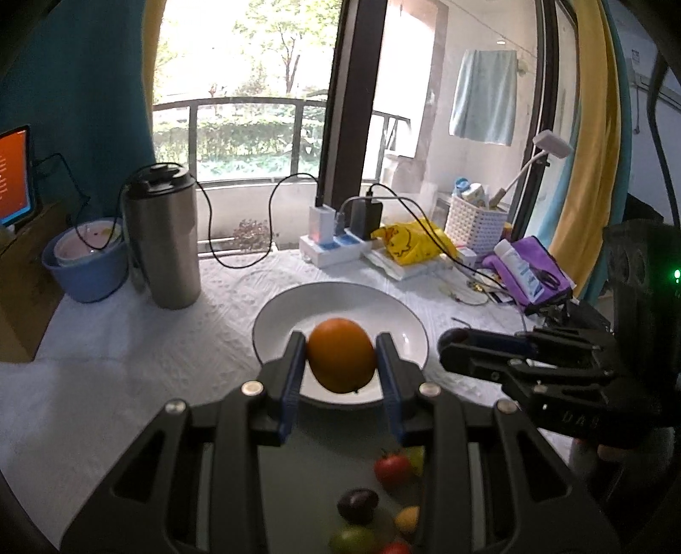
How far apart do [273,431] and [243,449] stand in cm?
1.5

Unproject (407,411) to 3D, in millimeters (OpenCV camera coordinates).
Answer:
(22, 42, 70)

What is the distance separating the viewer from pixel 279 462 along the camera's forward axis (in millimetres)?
159

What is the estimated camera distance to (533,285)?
0.360 meters

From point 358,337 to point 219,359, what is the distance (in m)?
0.188

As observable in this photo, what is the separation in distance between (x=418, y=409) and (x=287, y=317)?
232mm

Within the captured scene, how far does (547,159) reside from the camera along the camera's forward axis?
0.737 meters

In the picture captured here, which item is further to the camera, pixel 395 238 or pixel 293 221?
pixel 293 221

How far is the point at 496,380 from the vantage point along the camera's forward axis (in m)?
0.115

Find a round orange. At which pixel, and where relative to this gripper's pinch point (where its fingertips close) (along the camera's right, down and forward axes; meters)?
(341, 355), offset (0.002, 0.000, -0.021)

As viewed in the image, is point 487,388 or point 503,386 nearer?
point 503,386

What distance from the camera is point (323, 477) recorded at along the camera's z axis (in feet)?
0.500

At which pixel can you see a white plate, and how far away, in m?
[400,311], 0.298 m

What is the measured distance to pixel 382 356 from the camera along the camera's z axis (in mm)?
103

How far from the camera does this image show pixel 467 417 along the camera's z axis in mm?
66

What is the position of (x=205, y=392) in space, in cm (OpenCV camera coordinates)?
(-12.2, 10.9, 20.1)

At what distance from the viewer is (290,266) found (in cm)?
40.9

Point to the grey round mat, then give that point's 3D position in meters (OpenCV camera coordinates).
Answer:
[307,477], at (-0.023, 0.152, 0.151)

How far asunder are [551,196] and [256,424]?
4.770 ft

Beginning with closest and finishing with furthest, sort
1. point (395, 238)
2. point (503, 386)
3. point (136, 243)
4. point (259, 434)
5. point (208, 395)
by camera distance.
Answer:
point (259, 434), point (503, 386), point (208, 395), point (136, 243), point (395, 238)
